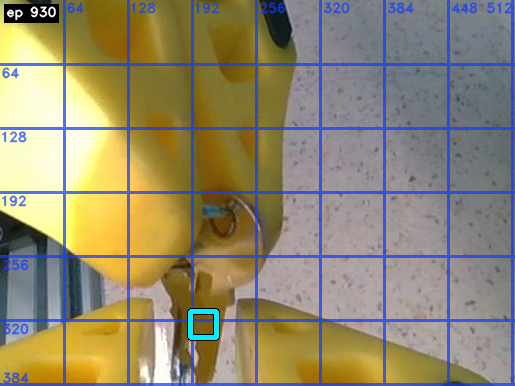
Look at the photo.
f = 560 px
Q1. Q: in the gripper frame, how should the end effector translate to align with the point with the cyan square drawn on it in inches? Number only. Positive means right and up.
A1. [0.0, 0.4]

